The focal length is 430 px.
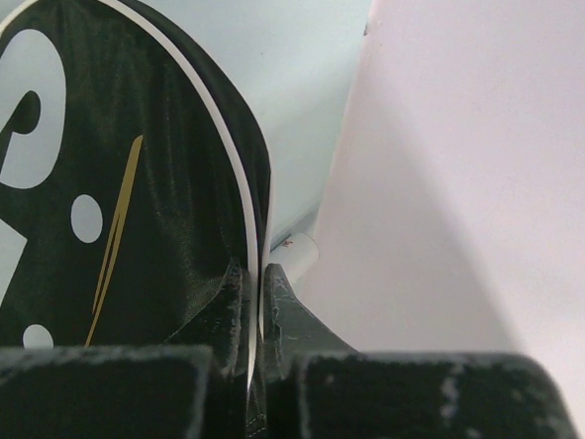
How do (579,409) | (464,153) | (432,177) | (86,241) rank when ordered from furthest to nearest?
(579,409) > (432,177) > (464,153) > (86,241)

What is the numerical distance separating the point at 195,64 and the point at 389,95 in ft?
1.806

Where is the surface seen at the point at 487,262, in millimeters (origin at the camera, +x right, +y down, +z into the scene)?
(311, 68, 700)

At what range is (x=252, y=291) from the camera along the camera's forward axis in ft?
0.378

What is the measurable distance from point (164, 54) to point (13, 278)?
0.143m

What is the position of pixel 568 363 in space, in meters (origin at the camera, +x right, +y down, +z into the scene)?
(0.441, 0.230, 0.704)

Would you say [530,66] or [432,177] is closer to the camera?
[530,66]

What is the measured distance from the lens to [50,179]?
0.186 metres

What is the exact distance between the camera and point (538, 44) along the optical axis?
50.5 centimetres

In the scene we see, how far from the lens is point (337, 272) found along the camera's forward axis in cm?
93.6

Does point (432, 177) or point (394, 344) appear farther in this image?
point (394, 344)

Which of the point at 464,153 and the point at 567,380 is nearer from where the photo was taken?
the point at 464,153

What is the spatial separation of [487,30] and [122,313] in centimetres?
54.1

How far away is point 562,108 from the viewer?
1.721ft

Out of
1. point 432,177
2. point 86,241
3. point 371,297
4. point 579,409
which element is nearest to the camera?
point 86,241

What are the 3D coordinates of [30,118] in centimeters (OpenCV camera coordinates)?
(-12.3, -4.7, 19.0)

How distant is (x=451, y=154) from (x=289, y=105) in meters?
0.264

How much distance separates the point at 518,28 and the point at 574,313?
16.52 inches

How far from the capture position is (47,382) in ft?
0.102

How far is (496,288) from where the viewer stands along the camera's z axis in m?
0.717

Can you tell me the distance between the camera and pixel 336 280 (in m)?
0.957

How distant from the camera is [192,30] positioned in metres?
0.342

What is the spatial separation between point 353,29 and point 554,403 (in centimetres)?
59.7
